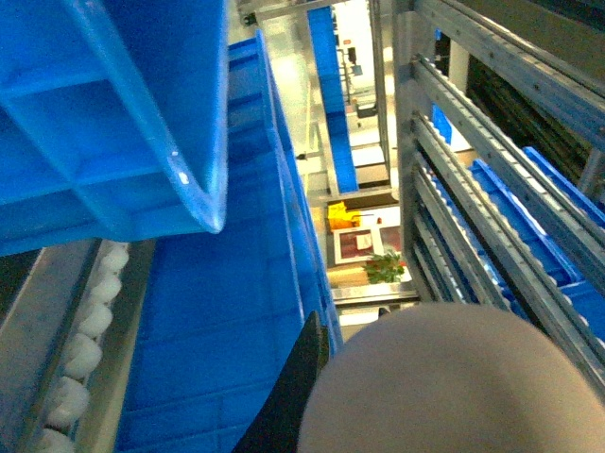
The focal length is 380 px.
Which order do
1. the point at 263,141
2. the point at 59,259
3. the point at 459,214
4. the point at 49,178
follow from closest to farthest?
the point at 49,178 → the point at 59,259 → the point at 263,141 → the point at 459,214

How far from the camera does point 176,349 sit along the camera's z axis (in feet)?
1.157

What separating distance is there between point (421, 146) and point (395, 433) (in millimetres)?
1066

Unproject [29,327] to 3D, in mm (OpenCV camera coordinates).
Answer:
(-179, 58, 243)

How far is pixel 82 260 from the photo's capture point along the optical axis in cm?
32.4

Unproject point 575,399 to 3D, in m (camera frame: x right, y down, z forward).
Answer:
(0.044, 0.027, 0.063)

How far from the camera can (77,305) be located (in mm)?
326

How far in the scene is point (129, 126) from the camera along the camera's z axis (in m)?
0.099

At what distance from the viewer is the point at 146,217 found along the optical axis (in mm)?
121

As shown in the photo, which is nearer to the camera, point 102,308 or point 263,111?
point 102,308

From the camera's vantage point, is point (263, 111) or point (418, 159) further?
point (418, 159)

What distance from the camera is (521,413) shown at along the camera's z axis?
0.061 meters

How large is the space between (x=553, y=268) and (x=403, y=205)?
48.9cm

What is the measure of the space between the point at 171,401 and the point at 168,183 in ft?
0.880

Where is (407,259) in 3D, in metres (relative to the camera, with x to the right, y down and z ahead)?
(0.337, 0.080, 1.331)

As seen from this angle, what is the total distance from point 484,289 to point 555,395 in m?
0.823

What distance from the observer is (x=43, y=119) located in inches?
3.54

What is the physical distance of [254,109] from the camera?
61.9 centimetres

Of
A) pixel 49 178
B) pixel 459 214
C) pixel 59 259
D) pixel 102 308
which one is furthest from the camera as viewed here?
pixel 459 214

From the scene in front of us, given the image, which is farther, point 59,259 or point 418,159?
point 418,159

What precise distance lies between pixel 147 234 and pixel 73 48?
0.190 ft

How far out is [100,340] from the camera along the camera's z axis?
362mm
